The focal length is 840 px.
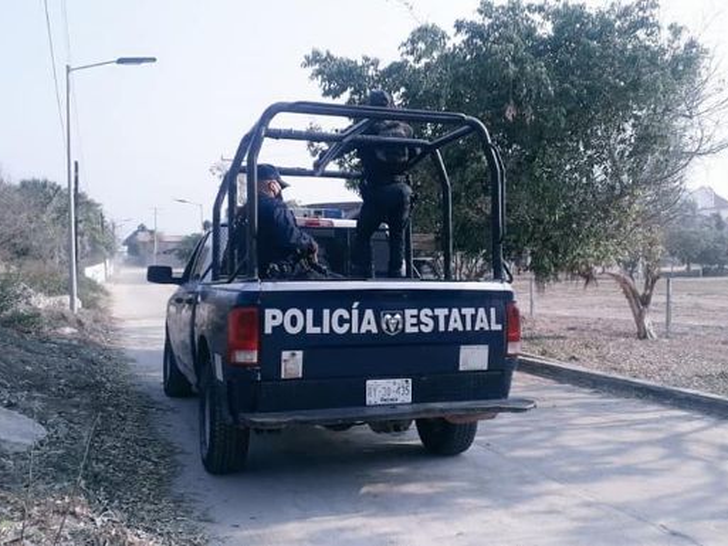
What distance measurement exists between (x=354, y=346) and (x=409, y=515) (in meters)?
1.15

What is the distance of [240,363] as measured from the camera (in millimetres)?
5361

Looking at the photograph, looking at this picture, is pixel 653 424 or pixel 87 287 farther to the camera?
pixel 87 287

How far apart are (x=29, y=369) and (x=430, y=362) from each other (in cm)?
582

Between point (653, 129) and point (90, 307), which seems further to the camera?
point (90, 307)

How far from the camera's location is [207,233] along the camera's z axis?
9.14 metres

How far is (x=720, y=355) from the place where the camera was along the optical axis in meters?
12.3

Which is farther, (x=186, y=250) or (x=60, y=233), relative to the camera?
(x=186, y=250)

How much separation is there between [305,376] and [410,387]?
768 mm

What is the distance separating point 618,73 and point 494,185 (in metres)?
6.07

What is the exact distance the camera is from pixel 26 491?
5210 mm

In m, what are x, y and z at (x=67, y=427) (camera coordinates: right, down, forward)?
(-2.55, 1.33, 7.30)

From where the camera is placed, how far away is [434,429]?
22.5 feet

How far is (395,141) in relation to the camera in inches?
262

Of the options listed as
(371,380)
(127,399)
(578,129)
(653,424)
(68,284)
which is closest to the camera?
(371,380)

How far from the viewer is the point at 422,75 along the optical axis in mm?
12086

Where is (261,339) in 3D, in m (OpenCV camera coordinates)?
(-0.65, 0.42, 5.35)

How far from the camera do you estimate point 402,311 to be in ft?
18.7

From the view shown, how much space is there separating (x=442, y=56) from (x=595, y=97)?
227 cm

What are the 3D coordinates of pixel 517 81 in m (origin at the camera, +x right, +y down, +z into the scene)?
(2.08, -2.60, 11.29)

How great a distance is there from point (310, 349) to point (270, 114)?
5.45 ft

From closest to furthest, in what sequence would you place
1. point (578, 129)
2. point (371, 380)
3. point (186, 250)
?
point (371, 380)
point (578, 129)
point (186, 250)

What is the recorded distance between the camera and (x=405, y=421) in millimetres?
6071
